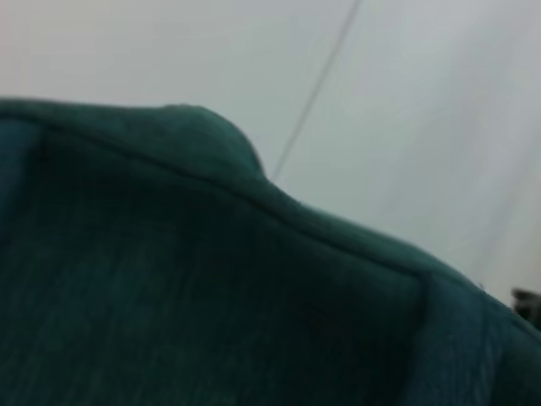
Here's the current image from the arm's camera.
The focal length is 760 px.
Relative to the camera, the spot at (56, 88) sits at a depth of 0.51 meters.
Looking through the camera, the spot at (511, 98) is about 1.10 meters away.
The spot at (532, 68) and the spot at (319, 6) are 0.55 meters apart.
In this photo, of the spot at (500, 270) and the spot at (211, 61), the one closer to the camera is the spot at (211, 61).
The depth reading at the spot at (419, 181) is 0.97 meters.
